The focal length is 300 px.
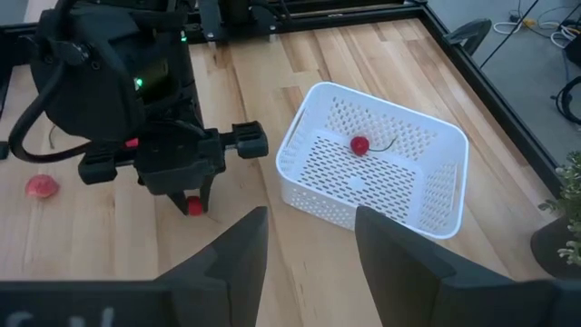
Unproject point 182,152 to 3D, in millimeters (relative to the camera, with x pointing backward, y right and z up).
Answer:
(-237, -85, 11)

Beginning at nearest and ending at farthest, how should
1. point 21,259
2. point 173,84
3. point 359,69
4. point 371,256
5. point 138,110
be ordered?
point 371,256
point 138,110
point 173,84
point 21,259
point 359,69

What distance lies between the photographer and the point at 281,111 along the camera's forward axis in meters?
0.445

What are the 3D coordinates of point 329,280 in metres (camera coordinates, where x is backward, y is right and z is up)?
(-0.329, 0.046, -0.128)

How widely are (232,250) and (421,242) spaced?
0.048 m

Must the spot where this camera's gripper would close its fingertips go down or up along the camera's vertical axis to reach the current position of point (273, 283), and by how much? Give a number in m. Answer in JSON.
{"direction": "down", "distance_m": 0.112}

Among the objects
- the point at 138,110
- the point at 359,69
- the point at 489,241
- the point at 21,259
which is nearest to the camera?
the point at 138,110

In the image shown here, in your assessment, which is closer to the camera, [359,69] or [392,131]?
[392,131]

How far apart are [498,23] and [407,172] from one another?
2.182 m

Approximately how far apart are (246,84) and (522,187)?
0.430m

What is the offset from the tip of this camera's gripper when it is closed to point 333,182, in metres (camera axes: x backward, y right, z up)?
(-0.278, 0.050, -0.003)

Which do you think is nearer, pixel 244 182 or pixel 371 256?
pixel 371 256

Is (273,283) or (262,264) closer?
(262,264)

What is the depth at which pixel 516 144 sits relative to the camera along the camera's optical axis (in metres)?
0.440

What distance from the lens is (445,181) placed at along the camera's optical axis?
1.138 ft

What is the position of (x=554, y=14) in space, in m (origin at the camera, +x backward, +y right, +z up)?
(-1.991, 1.815, 1.034)

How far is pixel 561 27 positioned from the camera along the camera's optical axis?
188.4 cm

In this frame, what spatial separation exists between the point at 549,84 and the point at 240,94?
2.003 meters

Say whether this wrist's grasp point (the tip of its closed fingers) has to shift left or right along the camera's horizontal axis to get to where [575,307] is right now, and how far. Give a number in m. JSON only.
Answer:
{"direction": "right", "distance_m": 0.024}

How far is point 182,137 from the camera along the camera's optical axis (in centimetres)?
24.3

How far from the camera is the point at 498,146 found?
1.441ft

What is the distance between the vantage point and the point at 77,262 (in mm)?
322

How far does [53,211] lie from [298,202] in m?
0.293

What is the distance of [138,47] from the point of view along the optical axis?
19.5 cm

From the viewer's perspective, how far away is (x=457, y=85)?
49.7cm

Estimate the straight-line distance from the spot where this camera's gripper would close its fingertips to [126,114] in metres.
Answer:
0.144

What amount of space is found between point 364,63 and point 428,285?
1.650 feet
